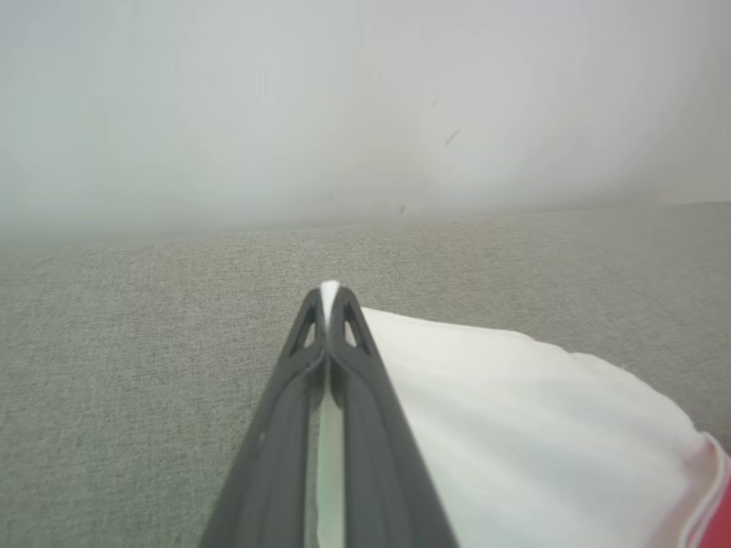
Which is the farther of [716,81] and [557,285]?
[716,81]

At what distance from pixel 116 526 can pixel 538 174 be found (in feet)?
1.623

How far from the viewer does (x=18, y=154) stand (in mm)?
245

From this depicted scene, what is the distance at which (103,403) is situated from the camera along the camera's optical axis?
0.453 feet

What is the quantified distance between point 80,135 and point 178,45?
0.334 ft

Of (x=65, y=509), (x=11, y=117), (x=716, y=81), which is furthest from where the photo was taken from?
(x=716, y=81)

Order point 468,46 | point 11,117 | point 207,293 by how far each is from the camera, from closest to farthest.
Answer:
point 207,293, point 11,117, point 468,46

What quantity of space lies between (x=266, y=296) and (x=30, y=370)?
11.6 cm

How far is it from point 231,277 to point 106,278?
0.070 metres

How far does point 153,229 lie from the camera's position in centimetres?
32.7

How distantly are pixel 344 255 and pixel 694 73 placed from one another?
1.513 feet

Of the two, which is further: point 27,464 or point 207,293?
point 207,293

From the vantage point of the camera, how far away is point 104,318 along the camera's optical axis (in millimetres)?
171

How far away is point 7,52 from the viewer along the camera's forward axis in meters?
0.206

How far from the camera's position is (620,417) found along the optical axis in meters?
0.216

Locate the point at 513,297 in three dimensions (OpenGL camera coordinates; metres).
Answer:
(0.099, -0.016, -0.260)

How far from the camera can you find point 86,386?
0.142 meters

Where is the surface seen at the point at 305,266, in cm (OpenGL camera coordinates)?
(-3.9, 0.5, -23.6)

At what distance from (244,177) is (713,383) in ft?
1.220

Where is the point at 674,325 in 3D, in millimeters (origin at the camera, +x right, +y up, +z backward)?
(218, -37, -277)

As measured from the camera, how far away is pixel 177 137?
28.2 cm

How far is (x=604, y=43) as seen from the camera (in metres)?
0.365
